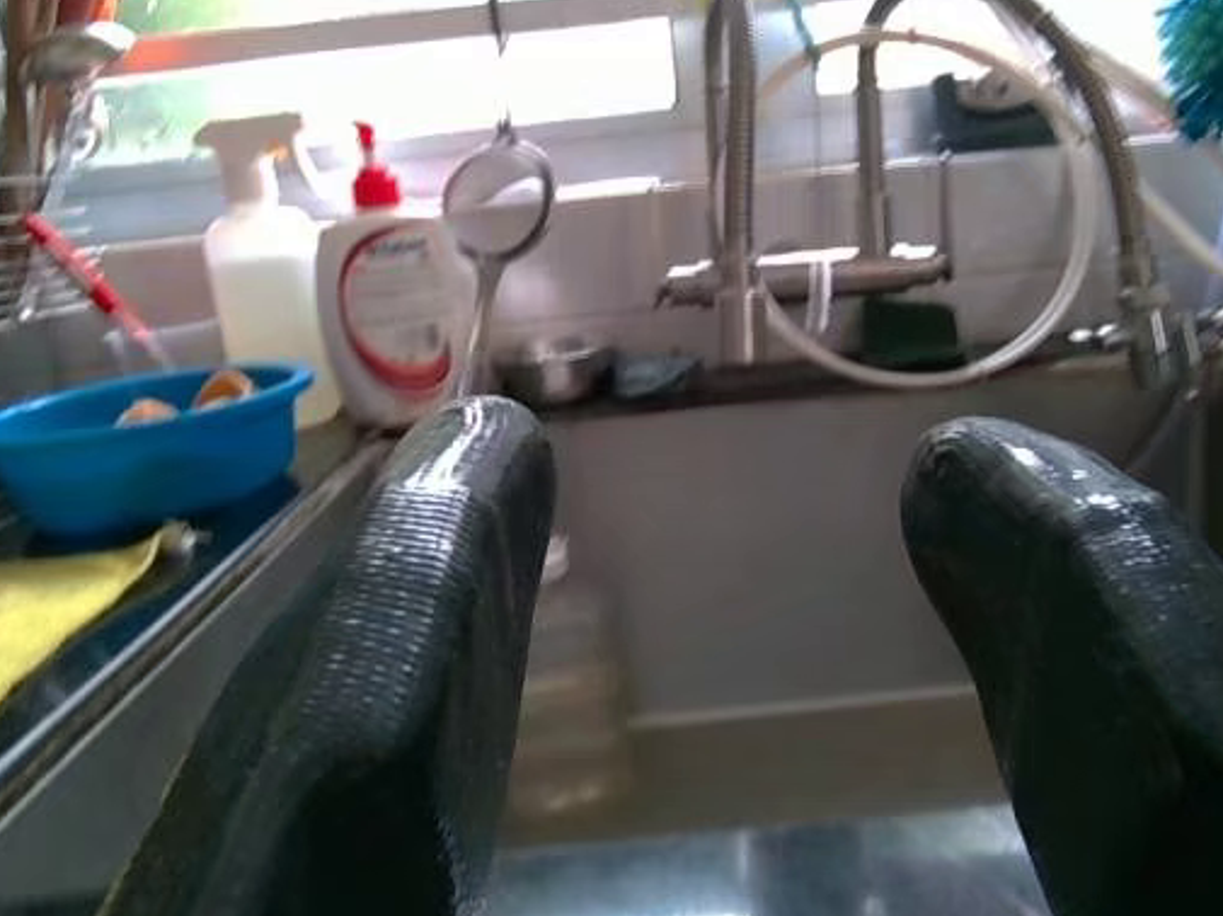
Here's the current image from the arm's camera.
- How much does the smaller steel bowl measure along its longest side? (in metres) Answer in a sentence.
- I'd say 0.071 m.
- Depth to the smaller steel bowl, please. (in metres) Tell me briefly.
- 0.615 m from the camera.
